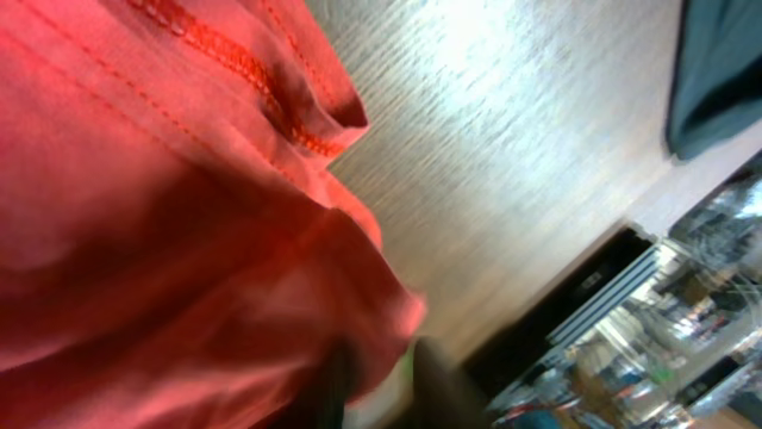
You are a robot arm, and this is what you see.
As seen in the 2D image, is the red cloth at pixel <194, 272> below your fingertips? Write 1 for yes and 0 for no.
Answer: 0.
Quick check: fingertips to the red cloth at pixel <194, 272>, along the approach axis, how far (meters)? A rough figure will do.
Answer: 0.03 meters.
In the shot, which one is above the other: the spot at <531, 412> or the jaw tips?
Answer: The jaw tips.
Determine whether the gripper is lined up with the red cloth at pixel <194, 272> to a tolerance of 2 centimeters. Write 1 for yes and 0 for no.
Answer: 0
